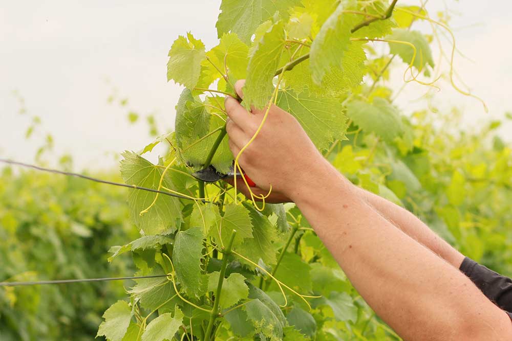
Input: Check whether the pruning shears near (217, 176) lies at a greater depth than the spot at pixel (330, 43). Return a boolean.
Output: true
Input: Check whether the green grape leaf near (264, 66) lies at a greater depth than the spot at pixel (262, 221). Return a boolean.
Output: false
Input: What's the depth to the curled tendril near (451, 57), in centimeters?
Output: Depth: 138 cm.
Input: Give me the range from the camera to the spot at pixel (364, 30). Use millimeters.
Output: Around 1262 mm.
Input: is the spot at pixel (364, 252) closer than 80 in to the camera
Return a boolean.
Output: true
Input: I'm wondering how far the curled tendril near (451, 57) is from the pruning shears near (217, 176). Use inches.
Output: I get 14 in.
